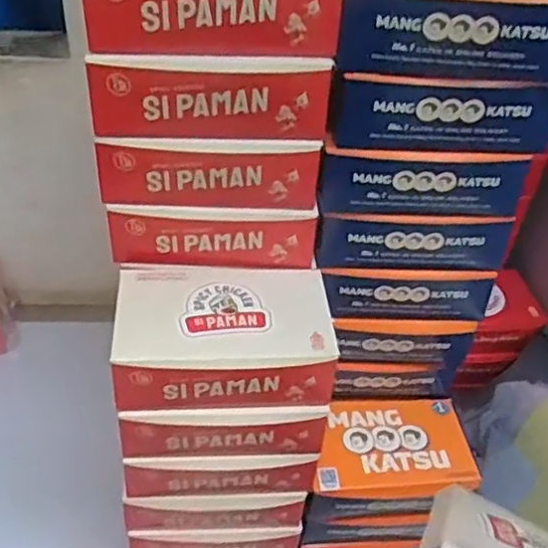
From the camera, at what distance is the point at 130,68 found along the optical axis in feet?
1.55

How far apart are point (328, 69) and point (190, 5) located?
4.26 inches

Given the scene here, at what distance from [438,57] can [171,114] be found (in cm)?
20.0

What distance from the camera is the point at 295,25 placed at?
47.5 cm

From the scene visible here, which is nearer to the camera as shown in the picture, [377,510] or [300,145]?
[300,145]

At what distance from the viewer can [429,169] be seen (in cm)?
54.6

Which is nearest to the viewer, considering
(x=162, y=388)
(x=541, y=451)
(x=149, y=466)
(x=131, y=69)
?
(x=131, y=69)

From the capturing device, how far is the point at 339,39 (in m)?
0.49

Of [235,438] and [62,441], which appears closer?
[235,438]

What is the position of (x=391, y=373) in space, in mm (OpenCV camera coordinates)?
(126, 106, 706)

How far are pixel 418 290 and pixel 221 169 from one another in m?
0.23

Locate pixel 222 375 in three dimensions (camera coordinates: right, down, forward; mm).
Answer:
(-40, 79, 519)

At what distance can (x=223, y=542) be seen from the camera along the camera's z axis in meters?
0.68

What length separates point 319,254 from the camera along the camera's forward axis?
23.85 inches

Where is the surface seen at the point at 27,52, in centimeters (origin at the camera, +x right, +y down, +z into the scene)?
(-30.4, -27.4, 83.8)

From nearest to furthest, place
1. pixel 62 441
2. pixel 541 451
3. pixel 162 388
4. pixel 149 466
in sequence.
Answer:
pixel 162 388
pixel 149 466
pixel 541 451
pixel 62 441

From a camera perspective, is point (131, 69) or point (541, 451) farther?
point (541, 451)

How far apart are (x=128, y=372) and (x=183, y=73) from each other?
226mm

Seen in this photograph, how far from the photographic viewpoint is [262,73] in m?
0.49

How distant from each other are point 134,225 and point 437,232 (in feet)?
0.86

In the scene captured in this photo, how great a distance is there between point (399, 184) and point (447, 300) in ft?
0.47

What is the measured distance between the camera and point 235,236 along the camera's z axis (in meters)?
0.57

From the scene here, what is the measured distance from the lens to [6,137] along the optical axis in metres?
0.89
